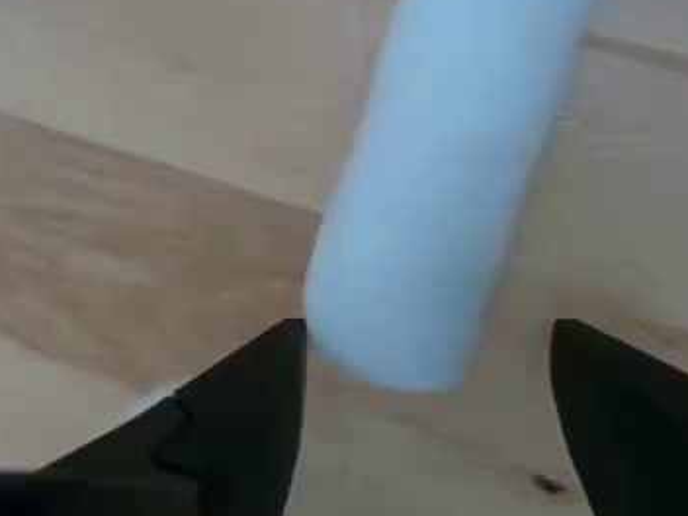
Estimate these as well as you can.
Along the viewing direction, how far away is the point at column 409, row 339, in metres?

Looks like 0.112 m.

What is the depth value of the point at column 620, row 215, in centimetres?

Its depth is about 10.7 cm.

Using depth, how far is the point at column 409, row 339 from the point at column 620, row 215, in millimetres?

I get 42 mm.

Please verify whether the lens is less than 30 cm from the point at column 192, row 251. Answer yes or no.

Yes

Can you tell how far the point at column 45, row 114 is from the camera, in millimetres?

That's 133 mm.

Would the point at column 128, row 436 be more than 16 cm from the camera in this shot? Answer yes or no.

No

